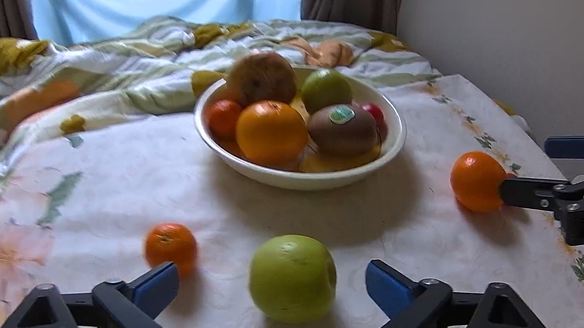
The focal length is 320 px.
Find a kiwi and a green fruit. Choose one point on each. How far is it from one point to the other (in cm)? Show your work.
Kiwi: pixel (262, 76), depth ≈ 27.6 cm
Green fruit: pixel (292, 272), depth ≈ 15.7 cm
Difference across the image ≈ 14.9 cm
Depth difference = 27.6 - 15.7 = 11.9 cm
Straight-line distance = √(difference across the image² + depth difference²) = √(14.9² + 11.9²) = 19.1 cm
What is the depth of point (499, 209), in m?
0.24
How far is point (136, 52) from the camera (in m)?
0.79
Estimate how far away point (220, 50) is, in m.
0.93
